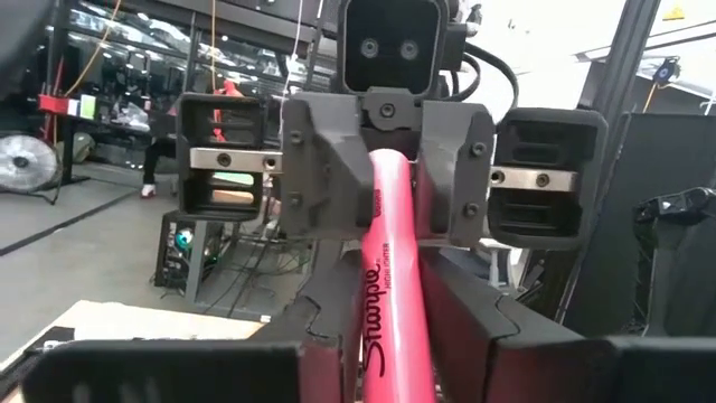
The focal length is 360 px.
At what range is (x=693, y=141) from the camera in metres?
1.88

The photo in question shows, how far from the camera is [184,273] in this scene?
2256mm

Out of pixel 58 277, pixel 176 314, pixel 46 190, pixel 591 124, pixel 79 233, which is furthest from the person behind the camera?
pixel 46 190

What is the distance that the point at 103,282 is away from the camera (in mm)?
2215

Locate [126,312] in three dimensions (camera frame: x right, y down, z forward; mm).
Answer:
(-416, 192, 641)

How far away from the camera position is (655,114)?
208.3cm

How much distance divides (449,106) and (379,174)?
0.05 m

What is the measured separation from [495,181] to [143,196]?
14.450 ft

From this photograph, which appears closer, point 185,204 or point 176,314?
point 185,204

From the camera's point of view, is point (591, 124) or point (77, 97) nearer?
point (591, 124)

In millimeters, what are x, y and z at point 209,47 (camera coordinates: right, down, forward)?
(-1740, -1818, 4160)

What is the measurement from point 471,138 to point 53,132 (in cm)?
445.3

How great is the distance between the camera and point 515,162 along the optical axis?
16.8cm

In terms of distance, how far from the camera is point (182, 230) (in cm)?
220.2

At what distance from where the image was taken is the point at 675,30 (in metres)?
2.25

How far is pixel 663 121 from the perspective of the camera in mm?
2029

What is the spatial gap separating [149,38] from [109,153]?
1.37 meters

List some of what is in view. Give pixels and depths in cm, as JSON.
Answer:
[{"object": "pink marker", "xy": [380, 269], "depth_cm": 9.7}]
